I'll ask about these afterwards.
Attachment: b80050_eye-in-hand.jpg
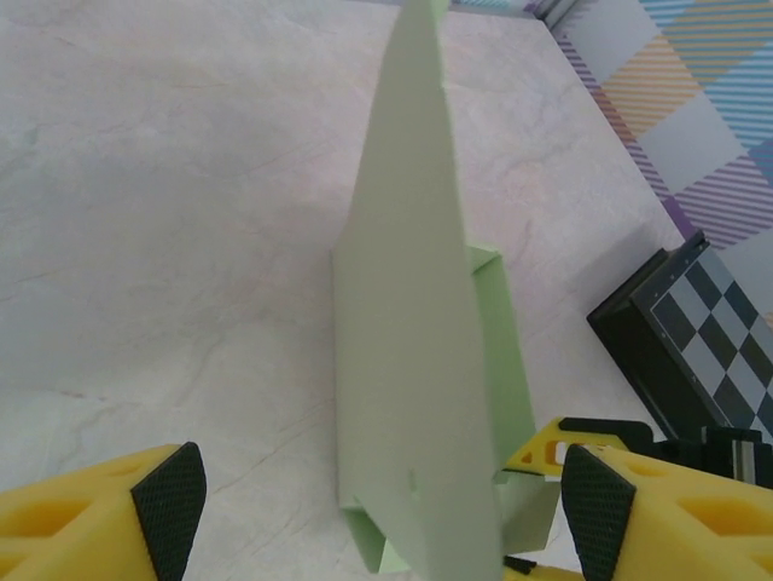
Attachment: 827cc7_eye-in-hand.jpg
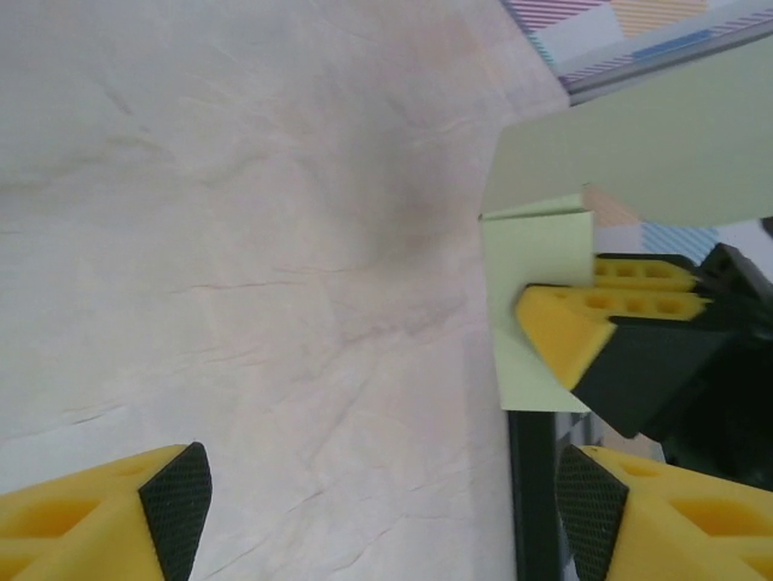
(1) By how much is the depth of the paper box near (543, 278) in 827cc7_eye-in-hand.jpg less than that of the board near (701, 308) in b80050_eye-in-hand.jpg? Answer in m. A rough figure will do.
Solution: 0.22
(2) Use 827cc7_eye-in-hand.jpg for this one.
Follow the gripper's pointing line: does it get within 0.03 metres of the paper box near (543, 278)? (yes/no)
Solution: no
